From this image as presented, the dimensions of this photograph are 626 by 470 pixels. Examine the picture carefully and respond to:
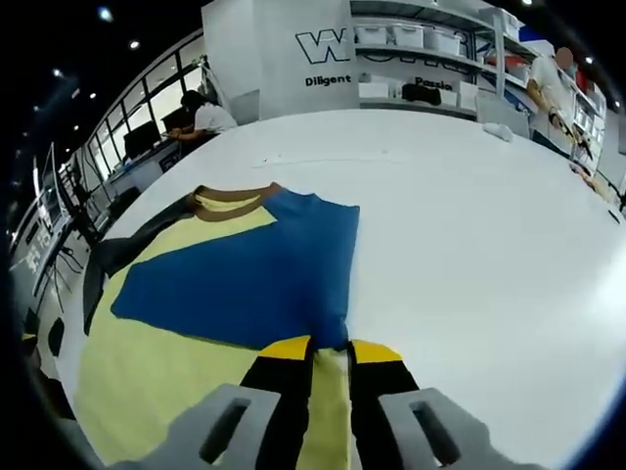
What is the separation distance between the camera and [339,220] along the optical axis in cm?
19.6

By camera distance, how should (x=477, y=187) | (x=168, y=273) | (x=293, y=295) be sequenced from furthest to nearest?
(x=477, y=187) → (x=168, y=273) → (x=293, y=295)

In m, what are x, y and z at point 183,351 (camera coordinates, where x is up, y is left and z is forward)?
(-0.085, 0.114, 0.121)

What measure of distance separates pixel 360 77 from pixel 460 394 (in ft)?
7.48

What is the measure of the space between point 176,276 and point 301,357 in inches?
6.81

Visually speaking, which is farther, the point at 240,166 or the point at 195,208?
the point at 240,166

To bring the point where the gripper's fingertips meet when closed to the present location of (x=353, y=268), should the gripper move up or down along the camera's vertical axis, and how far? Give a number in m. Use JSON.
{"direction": "up", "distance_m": 0.036}

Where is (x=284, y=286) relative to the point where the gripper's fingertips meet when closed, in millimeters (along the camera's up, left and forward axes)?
(24, 43, 26)

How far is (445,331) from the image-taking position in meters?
0.12

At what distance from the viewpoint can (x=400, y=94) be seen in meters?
1.43

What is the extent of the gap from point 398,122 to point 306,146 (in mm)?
339

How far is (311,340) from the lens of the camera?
10.0cm

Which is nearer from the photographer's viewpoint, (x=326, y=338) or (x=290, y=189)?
(x=326, y=338)

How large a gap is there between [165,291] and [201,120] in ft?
6.42

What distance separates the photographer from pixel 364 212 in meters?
0.22

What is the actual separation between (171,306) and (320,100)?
8.411 ft

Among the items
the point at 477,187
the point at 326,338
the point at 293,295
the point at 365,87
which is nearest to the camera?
the point at 326,338

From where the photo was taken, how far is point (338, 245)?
17.1cm

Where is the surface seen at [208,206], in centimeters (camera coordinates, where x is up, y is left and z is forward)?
(5.7, 16.7, 25.9)

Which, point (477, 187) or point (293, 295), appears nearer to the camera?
point (293, 295)

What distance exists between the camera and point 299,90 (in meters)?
1.92

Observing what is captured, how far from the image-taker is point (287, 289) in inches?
5.95

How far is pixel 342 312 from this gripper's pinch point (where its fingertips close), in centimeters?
1.1

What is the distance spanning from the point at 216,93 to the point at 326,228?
2496 mm

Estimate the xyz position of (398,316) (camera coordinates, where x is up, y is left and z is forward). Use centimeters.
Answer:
(-5.0, -5.2, 13.3)

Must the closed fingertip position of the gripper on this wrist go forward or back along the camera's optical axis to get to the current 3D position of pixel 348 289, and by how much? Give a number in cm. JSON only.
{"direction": "forward", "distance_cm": 2.1}

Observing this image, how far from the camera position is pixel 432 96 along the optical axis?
1.33m
